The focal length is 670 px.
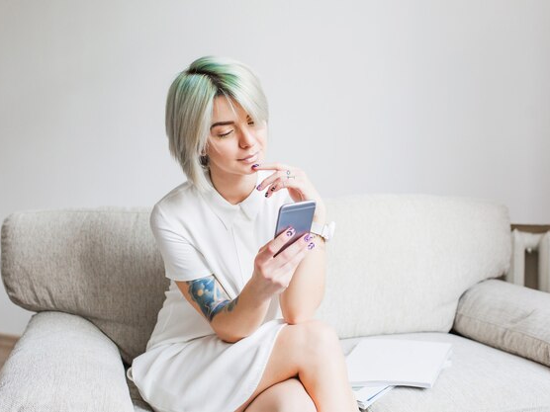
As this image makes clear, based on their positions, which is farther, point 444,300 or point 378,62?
point 378,62

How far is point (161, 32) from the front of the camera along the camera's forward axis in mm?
2900

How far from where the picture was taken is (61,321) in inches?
72.1

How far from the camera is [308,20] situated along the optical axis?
2766 mm

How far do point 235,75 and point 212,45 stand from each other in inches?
54.0

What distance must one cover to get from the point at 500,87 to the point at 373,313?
1.16 metres

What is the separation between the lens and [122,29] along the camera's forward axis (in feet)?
9.72

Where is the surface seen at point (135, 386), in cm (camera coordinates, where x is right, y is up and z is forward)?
(-37, -47, 176)

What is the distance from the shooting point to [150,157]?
296cm

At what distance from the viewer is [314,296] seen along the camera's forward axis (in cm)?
160

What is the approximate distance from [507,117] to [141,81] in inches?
61.0

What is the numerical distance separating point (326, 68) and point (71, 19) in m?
1.21

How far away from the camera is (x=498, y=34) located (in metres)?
2.71

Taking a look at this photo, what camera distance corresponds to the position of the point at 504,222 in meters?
2.42

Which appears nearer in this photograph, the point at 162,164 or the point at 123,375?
the point at 123,375

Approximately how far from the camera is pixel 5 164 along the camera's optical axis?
324cm

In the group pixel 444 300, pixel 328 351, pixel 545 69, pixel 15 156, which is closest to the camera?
pixel 328 351

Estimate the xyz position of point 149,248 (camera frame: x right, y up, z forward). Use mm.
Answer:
(-365, -124, 1961)

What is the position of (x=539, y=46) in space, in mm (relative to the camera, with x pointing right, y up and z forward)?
(1049, 631, 2686)

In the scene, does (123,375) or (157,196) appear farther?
(157,196)

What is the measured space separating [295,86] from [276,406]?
67.3 inches

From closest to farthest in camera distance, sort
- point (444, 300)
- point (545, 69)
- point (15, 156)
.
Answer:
point (444, 300)
point (545, 69)
point (15, 156)

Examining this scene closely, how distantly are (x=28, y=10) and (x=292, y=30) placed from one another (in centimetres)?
129
